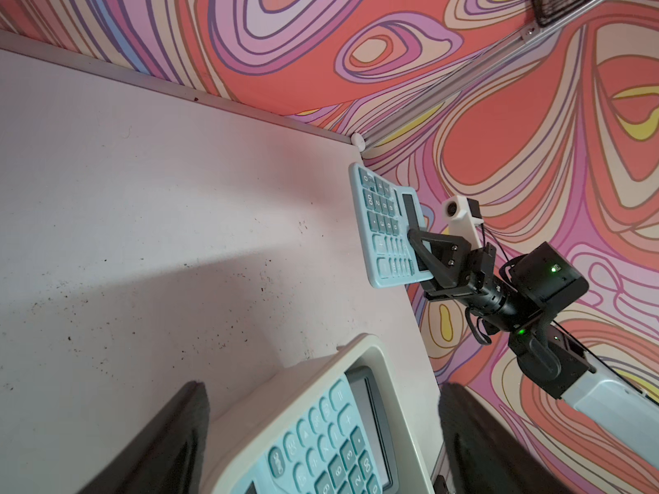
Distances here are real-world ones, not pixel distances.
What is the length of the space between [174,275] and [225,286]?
0.058 meters

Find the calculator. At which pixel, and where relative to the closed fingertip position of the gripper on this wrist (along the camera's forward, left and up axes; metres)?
[382, 230], offset (0.176, -0.050, 0.064)

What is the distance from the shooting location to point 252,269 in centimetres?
37.5

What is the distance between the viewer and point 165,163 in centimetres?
32.3

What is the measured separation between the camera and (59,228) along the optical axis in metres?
0.238

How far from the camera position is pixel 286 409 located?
0.192 meters

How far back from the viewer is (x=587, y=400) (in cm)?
31.6

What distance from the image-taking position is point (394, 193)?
33.1 cm

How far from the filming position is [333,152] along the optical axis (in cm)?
62.7

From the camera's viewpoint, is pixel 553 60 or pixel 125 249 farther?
pixel 553 60

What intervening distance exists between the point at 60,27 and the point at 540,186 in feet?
2.557

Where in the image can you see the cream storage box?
[304,385]

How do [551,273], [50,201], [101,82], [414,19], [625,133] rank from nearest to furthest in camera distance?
[50,201] → [101,82] → [551,273] → [414,19] → [625,133]

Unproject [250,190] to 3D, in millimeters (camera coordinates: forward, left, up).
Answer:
(413, 116, 79)

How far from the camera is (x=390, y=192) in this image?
31.3 cm

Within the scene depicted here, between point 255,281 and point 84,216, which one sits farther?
point 255,281

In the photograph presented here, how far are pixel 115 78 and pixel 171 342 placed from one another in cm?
28.8

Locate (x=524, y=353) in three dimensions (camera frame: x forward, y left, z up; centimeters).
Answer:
(34.7, -25.0, -12.6)

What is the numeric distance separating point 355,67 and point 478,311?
441 millimetres
